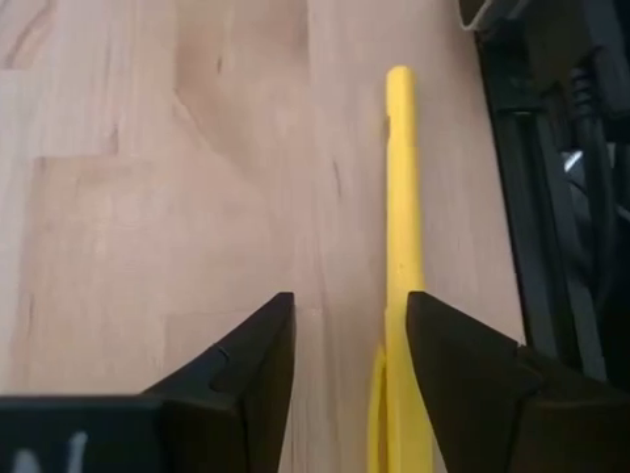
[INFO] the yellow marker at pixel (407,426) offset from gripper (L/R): right 0.013 meters
